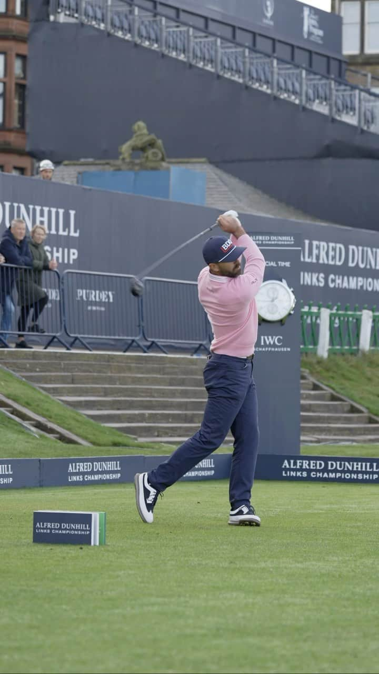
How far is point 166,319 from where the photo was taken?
24.5 meters

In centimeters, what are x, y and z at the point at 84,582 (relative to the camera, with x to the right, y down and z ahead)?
(-47, 110, 611)

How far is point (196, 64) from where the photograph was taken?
42594mm

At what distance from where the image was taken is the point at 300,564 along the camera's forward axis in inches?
269

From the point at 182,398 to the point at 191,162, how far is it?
21854 millimetres

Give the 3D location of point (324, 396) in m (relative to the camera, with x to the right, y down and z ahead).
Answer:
(2.55, 1.12, 25.69)

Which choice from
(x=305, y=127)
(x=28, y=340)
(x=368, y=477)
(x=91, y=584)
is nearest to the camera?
(x=91, y=584)

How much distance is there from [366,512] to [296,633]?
5.17 metres

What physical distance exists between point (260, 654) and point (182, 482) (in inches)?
376

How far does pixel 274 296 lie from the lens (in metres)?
15.2

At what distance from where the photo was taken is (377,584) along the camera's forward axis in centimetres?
615

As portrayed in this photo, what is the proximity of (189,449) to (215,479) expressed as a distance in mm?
5859

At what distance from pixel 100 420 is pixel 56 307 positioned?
11.3 ft

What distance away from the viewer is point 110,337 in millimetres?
23234

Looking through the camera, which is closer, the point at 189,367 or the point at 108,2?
the point at 189,367

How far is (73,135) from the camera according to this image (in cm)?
4428

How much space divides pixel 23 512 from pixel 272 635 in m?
5.07

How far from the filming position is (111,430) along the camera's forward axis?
58.9ft

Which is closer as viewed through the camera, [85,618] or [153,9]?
[85,618]

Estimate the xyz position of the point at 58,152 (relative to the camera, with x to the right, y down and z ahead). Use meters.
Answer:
(-4.26, -5.99, 44.19)

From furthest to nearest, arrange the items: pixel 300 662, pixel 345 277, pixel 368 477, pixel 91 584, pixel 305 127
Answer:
pixel 305 127
pixel 345 277
pixel 368 477
pixel 91 584
pixel 300 662

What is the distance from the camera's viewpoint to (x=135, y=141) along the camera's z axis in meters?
36.9

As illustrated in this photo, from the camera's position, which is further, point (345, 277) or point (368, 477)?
point (345, 277)
